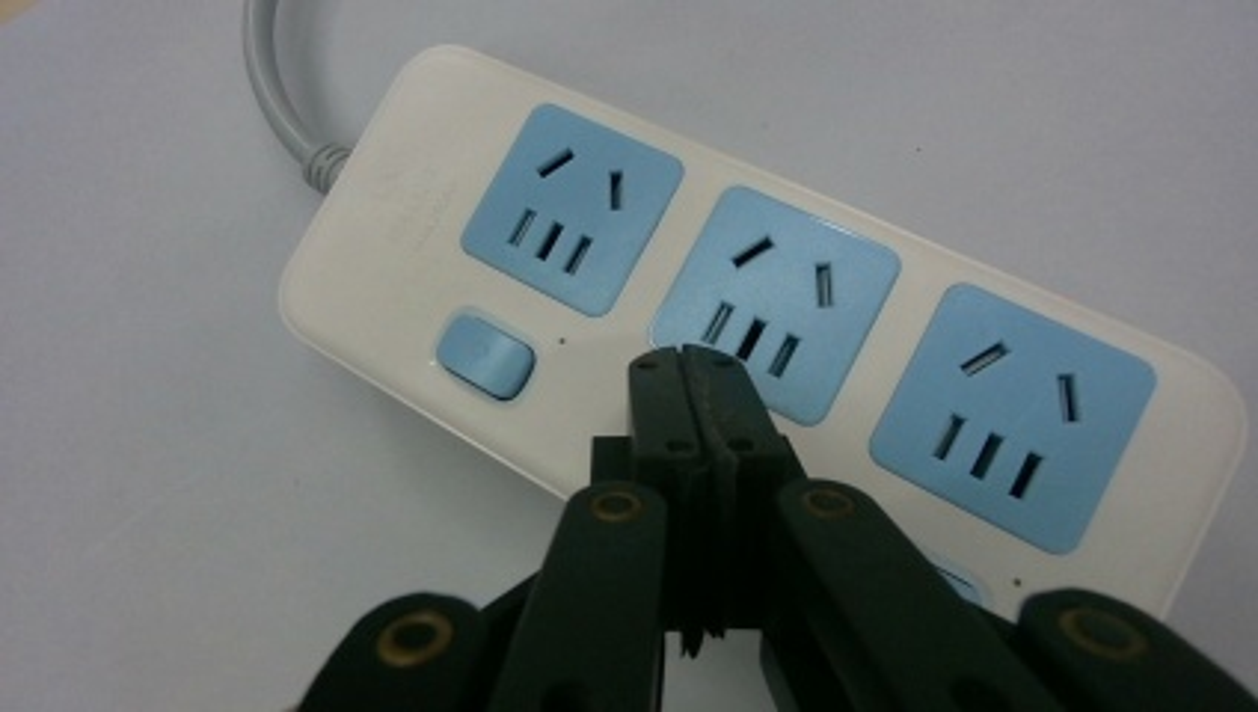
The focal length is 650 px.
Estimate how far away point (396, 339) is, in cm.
12.4
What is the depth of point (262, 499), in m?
0.156
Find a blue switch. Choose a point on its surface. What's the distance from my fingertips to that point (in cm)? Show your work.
Where the fingertips would meet: pixel (683, 399), depth: about 11.4 cm
Blue switch: pixel (491, 357), depth: about 11.9 cm
Ahead = object depth - fingertip depth = 11.9 - 11.4 = 0.5 cm
Right of the fingertips: about -3.5 cm
Down from the fingertips: about -0.7 cm
Distance = sqrt(ahead^2 + right^2 + down^2) = sqrt(0.5^2 + (-3.5)^2 + (-0.7)^2) = 3.6 cm
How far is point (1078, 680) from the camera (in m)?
0.051
